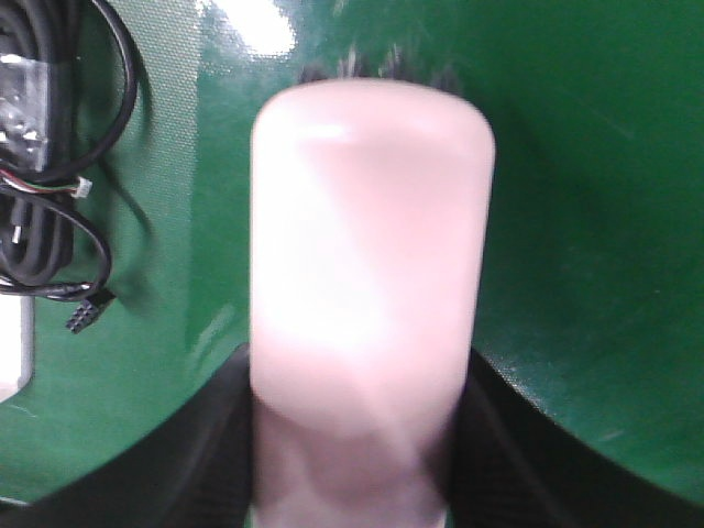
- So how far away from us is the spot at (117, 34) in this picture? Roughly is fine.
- about 172 millimetres
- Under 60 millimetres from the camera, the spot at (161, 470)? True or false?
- false
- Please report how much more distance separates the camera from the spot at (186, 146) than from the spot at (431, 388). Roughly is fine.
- about 83 millimetres
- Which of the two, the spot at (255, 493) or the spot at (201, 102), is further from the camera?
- the spot at (201, 102)
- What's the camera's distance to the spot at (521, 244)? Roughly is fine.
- about 186 millimetres
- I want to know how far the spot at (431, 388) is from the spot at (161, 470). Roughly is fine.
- about 48 millimetres
